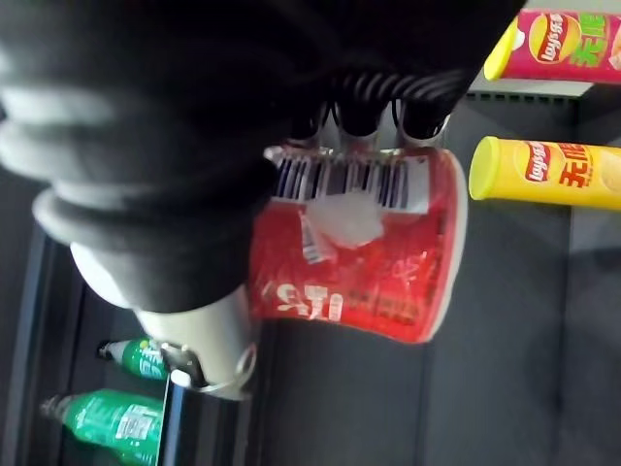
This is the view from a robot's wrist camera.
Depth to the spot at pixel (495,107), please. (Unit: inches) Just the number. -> 19.6
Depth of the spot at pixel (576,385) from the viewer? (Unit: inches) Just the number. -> 16.4
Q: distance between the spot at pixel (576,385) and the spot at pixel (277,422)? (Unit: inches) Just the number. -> 17.8
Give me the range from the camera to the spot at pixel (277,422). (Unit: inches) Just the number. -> 19.3
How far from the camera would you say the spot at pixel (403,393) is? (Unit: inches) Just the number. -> 18.5
